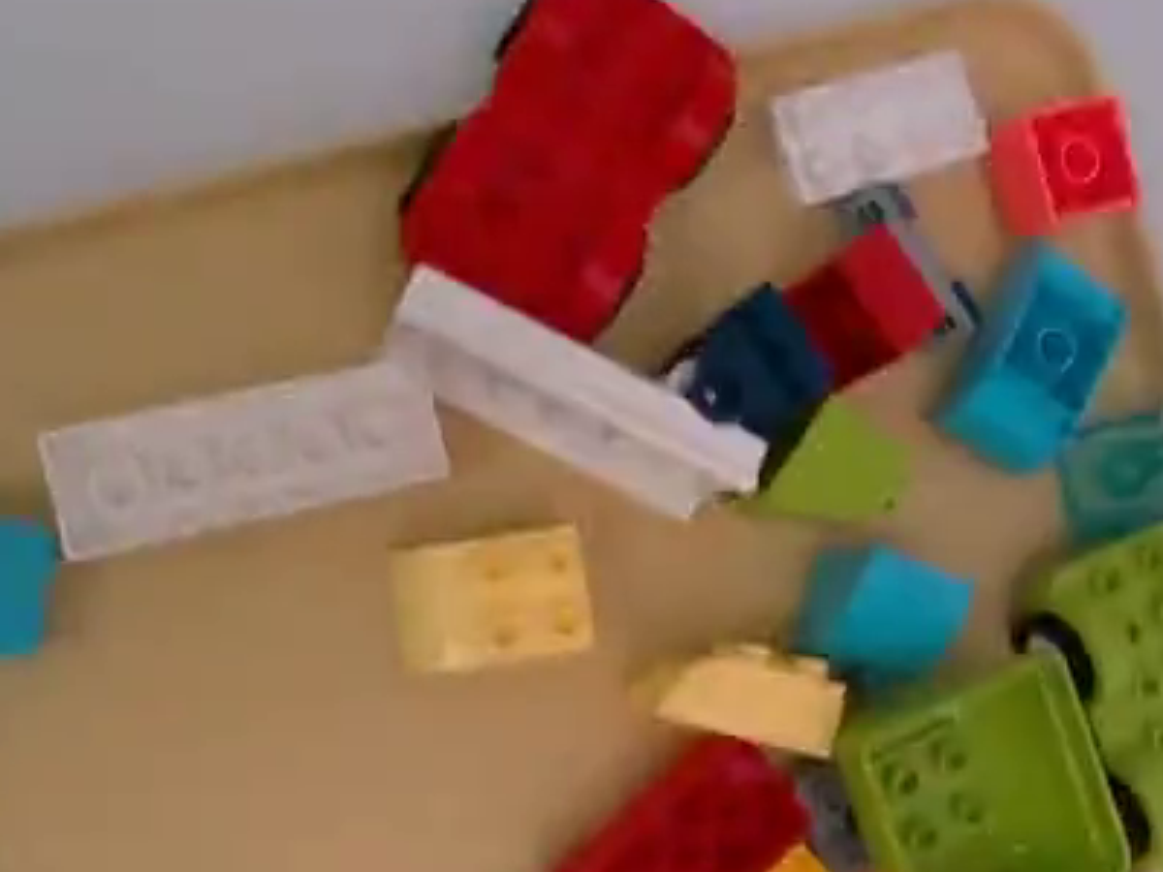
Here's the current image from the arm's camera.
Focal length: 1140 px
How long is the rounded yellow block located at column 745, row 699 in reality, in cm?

I'd guess 4.7 centimetres.

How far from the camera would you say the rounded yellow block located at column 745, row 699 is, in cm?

I'd say 28.7 centimetres.

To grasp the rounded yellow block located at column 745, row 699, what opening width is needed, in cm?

About 2.3 centimetres.

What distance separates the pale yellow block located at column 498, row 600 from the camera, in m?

0.287 metres.

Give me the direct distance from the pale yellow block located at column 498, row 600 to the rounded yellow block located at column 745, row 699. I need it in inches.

Close to 2.6 inches.

